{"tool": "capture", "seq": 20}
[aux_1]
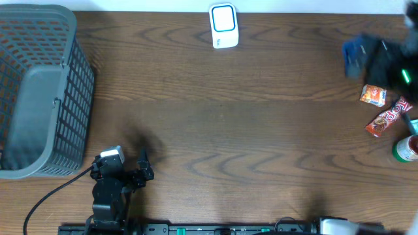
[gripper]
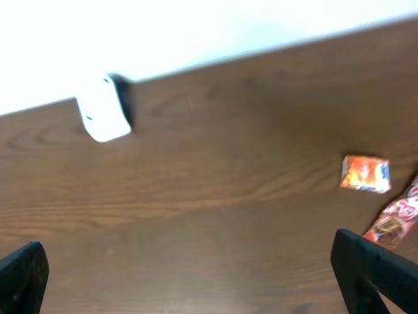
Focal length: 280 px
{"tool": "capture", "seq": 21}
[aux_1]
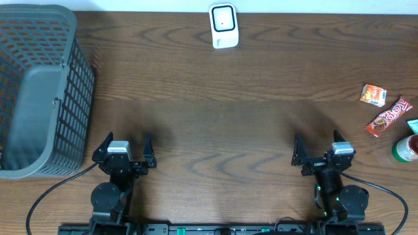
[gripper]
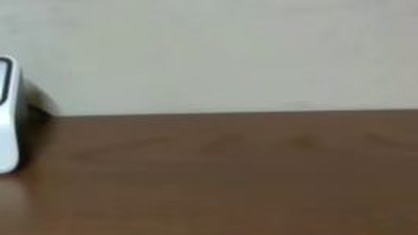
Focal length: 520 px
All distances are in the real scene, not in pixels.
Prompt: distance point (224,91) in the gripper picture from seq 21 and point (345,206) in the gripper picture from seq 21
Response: Roughly 21.4 cm in a straight line.

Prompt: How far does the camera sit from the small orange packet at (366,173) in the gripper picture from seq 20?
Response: The small orange packet at (366,173) in the gripper picture from seq 20 sits about 52.0 cm away.

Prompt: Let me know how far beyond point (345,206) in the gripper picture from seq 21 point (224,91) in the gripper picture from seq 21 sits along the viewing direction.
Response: 16.1 cm, approximately.

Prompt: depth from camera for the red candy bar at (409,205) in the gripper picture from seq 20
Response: Approximately 50.5 cm.

